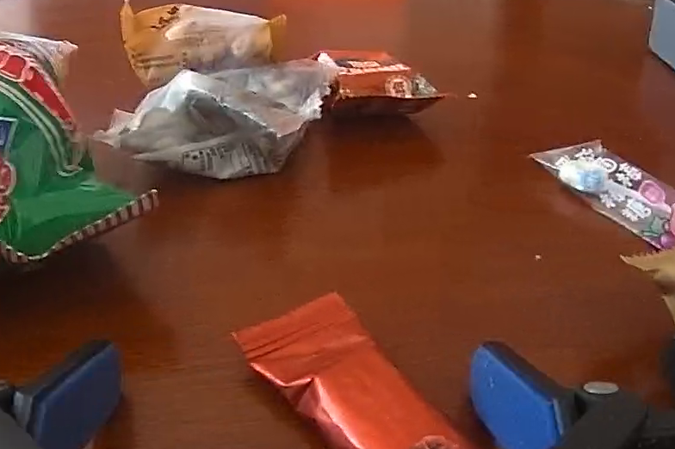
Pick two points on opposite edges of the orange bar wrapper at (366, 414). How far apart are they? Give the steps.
True size ≈ 2.4 cm
Endpoints: (330, 448), (405, 378)
Apparent size = √((405 - 330)² + (448 - 378)²) = 103 px
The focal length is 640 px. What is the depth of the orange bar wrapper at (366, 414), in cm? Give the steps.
Depth = focal length × true size / apparent size = 640 × 2.4 / 103 = 14.9 cm
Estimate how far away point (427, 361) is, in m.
0.17
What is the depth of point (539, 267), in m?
0.21
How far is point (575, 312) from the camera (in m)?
0.18
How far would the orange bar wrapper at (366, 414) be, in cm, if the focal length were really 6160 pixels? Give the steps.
Depth = focal length × true size / apparent size = 6160 × 2.4 / 103 = 143.5 cm
